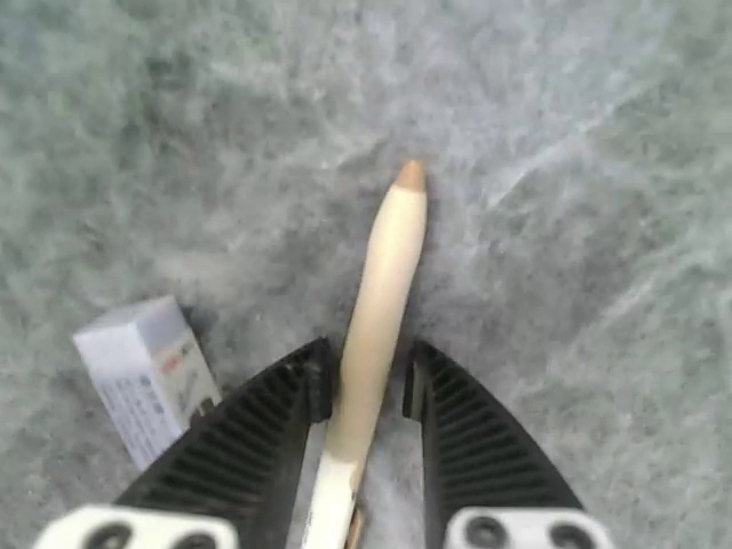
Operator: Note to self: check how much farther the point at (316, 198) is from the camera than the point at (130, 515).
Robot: Around 0.044 metres
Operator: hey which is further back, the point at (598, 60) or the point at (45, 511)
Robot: The point at (45, 511)
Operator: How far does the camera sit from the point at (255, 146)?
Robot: Around 0.115 metres
